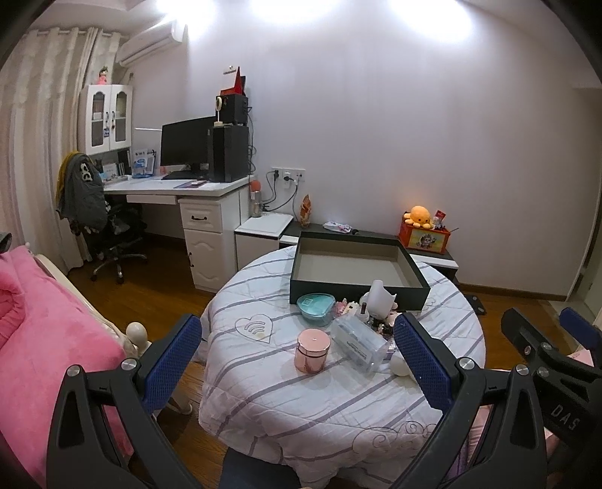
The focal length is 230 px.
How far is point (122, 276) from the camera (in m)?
1.484
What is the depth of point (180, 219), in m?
2.006
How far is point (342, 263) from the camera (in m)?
0.582
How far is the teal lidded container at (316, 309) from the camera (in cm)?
39.9
